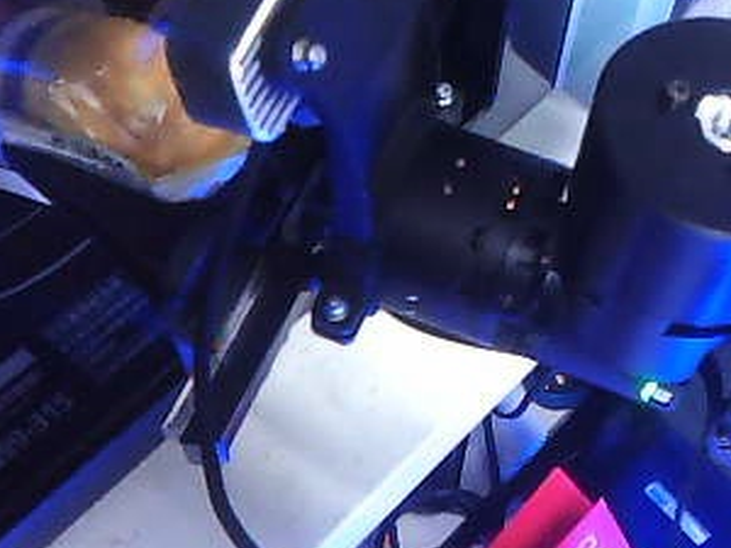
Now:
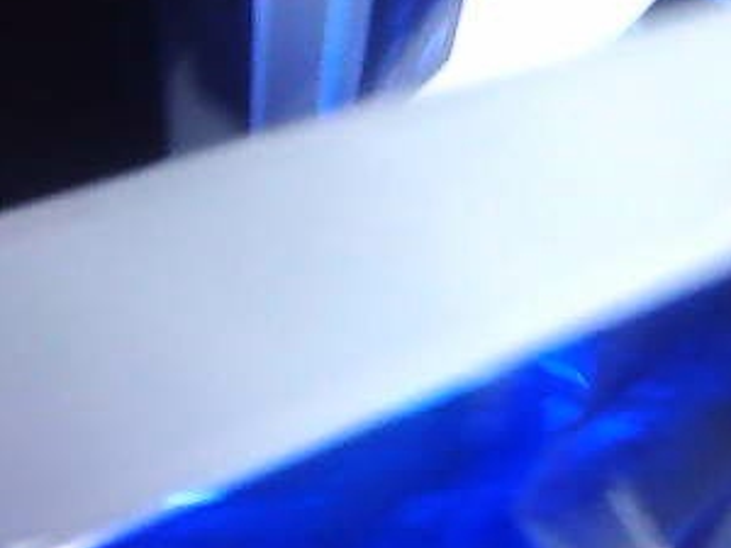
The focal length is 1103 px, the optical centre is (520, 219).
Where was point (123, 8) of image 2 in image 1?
out of view
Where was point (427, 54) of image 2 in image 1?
hidden
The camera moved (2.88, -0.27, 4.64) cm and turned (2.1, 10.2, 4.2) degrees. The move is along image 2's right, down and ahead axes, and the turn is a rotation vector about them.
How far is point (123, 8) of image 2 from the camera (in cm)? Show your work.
Match in image 1: out of view, so can't triangulate
Depth ≈ 31.1 cm
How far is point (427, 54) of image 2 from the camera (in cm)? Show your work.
Match in image 1: hidden, so can't triangulate
Depth ≈ 42.3 cm
